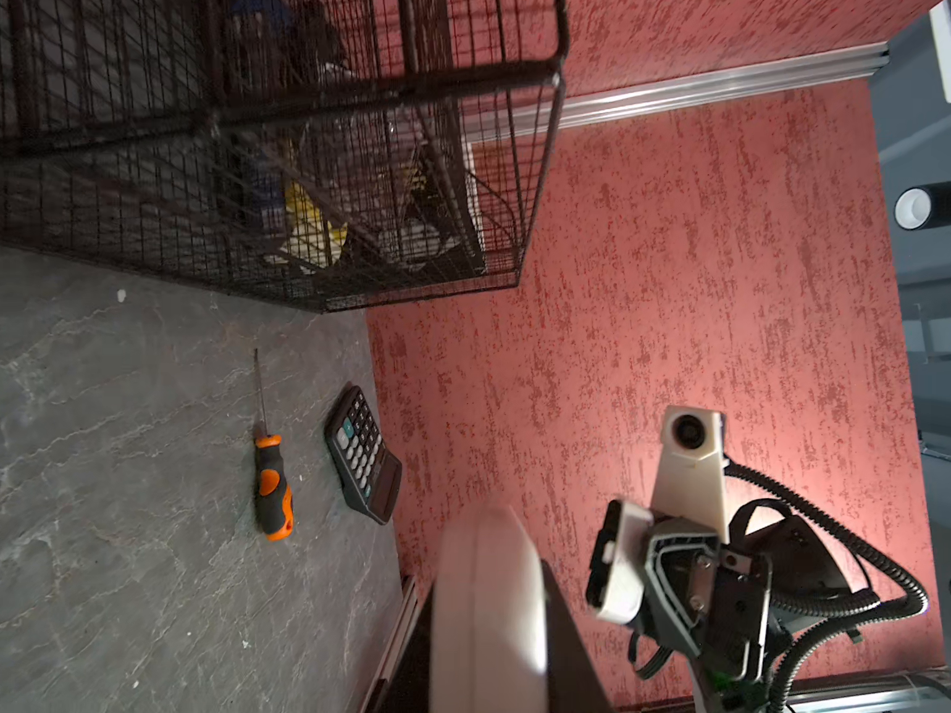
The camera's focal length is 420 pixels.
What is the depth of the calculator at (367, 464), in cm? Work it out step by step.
Physical size ≈ 16.4 cm
Opposite edges: (343, 393), (387, 521)
Apparent size = √((387 − 343)² + (521 − 393)²) = 135 px
Depth = focal length × physical size ÷ apparent size = 420 × 16.4 ÷ 135 = 51.0 cm
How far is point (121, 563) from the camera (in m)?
0.23
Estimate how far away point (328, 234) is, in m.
0.38
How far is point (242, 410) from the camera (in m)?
0.35
